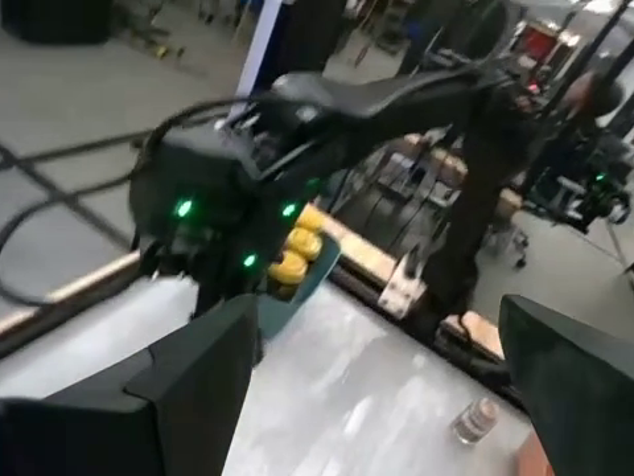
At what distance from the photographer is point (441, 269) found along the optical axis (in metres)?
0.640

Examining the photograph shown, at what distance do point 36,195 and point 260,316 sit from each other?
1.700 meters

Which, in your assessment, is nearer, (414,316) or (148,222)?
(148,222)

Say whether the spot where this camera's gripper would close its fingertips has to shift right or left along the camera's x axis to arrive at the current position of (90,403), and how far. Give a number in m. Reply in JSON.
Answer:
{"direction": "left", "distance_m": 0.046}

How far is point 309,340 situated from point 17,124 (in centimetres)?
223.8

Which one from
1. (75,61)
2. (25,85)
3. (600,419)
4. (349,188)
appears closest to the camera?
(600,419)

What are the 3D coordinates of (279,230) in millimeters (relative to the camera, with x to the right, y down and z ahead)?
(-30, -6, 346)

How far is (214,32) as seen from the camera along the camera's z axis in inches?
185.84

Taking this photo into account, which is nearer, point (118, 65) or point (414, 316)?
point (414, 316)

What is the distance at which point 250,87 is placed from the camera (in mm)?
2878

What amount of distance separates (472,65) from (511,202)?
1.305m

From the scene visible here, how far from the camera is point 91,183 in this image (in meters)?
2.028

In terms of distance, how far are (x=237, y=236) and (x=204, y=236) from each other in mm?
27

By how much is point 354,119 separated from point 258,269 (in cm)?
14.7

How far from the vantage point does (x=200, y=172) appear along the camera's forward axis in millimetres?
289

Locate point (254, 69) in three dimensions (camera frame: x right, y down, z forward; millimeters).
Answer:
(-406, -1100, 2828)

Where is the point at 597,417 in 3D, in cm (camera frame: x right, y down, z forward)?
(4.7, 3.0, 6.8)

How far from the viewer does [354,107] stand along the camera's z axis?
310 millimetres

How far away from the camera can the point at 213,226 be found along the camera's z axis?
1.040 feet

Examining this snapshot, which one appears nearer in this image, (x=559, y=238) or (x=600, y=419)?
(x=600, y=419)

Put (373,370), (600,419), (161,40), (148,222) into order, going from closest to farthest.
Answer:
(600,419), (148,222), (373,370), (161,40)

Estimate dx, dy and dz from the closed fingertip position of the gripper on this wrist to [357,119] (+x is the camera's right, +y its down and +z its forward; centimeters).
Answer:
(1.3, -10.6, 20.1)

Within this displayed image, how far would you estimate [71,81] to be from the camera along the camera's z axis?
106.50 inches

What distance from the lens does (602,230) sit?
4.203 m

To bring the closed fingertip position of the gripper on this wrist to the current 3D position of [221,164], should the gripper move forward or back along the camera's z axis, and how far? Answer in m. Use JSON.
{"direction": "forward", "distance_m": 0.185}

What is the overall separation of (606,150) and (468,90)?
144.8 cm

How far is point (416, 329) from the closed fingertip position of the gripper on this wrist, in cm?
62.2
